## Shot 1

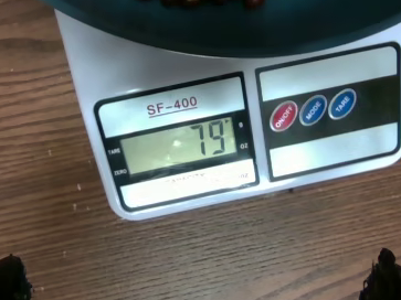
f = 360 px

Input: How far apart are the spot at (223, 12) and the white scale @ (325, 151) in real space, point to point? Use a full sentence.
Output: Going straight from the spot at (223, 12) to the white scale @ (325, 151) covers 88 mm.
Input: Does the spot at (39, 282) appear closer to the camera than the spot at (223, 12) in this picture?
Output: No
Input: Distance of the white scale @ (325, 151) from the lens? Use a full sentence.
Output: The white scale @ (325, 151) has a depth from the camera of 178 mm.
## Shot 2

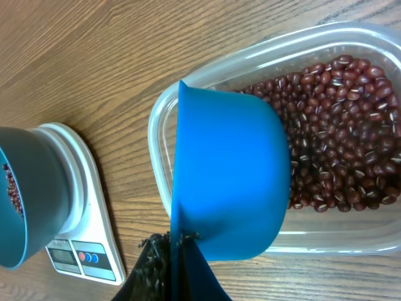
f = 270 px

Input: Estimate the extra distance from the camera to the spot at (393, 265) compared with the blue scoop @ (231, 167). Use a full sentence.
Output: Measured from the camera, the spot at (393, 265) sits behind the blue scoop @ (231, 167) by 97 mm.
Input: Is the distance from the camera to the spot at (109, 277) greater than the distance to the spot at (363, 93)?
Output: Yes
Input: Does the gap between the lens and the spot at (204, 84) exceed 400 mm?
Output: No
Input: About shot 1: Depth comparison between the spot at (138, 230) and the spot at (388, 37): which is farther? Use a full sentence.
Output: Of the pair the spot at (138, 230) and the spot at (388, 37), the one farther out is the spot at (138, 230).
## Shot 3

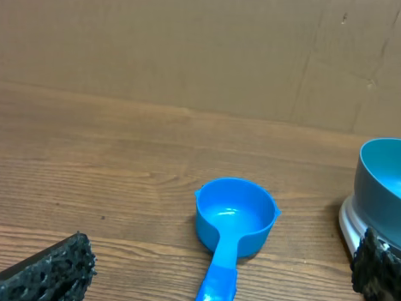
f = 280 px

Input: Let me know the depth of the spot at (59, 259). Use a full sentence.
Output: The spot at (59, 259) is at a depth of 82 mm.
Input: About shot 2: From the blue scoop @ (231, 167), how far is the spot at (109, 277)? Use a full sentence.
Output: As the crow flies, the blue scoop @ (231, 167) to the spot at (109, 277) is 310 mm.
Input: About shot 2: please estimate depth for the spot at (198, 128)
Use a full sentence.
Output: The depth of the spot at (198, 128) is 104 mm.
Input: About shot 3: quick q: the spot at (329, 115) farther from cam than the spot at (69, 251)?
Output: Yes
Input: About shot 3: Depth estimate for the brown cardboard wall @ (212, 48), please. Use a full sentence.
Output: The brown cardboard wall @ (212, 48) has a depth from the camera of 557 mm.
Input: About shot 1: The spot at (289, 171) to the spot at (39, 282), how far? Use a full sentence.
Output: The spot at (289, 171) and the spot at (39, 282) are 149 mm apart.
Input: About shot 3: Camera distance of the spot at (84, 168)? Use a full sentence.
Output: The spot at (84, 168) is at a depth of 399 mm.
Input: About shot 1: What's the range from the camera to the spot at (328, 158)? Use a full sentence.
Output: The camera is separated from the spot at (328, 158) by 179 mm.
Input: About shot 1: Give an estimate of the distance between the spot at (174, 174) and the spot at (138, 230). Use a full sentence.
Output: The vector from the spot at (174, 174) to the spot at (138, 230) has a length of 44 mm.
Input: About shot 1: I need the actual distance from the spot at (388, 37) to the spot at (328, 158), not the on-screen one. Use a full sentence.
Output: The estimated distance from the spot at (328, 158) to the spot at (388, 37) is 62 mm.
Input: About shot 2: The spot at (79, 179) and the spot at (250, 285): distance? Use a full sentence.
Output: In the real scene, the spot at (79, 179) and the spot at (250, 285) are separated by 217 mm, point to point.
